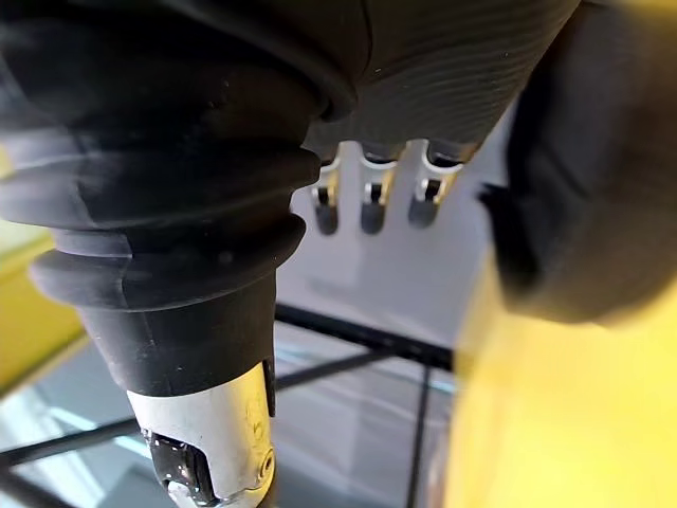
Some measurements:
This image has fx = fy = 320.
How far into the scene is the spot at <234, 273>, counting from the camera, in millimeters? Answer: ~62 mm
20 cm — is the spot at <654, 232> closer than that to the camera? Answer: yes
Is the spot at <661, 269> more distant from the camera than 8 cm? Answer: yes
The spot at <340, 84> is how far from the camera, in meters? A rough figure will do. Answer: ~0.06 m
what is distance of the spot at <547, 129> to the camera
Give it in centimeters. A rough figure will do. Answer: ~14 cm
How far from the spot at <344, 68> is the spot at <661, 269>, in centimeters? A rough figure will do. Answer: ~14 cm
